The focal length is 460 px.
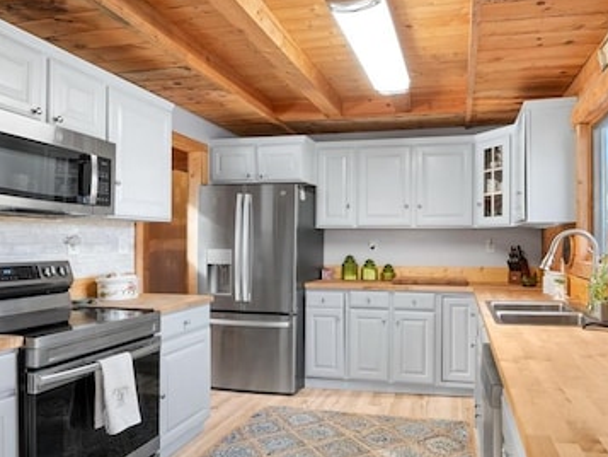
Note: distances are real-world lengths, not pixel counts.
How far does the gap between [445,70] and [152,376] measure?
270 centimetres

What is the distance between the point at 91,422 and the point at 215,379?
1.93 m

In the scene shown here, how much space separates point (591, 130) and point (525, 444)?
2.65m

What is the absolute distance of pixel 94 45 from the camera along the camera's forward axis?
109 inches

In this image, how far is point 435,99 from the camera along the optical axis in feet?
12.3

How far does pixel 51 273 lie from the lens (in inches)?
99.5

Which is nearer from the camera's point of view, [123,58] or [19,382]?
[19,382]

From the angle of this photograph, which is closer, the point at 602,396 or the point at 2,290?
the point at 602,396

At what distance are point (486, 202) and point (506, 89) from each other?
89cm

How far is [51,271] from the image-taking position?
2.53m

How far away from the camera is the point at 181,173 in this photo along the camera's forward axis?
16.7ft

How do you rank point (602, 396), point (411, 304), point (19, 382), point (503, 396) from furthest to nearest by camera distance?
point (411, 304), point (19, 382), point (503, 396), point (602, 396)

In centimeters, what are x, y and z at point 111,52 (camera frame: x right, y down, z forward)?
(-108, -101, 285)

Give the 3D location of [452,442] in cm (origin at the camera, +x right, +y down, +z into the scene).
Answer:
(92, 132, 267)

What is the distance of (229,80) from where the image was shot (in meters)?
3.30

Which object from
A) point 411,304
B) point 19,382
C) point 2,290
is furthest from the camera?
point 411,304

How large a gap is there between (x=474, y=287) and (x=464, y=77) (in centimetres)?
167

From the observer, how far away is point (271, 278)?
3.81m

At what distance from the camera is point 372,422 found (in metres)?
3.08

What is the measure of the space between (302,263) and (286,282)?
240 millimetres

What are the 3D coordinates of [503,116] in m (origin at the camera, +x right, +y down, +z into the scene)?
(1.76, -0.98, 3.84)

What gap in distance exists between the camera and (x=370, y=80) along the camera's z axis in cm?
320
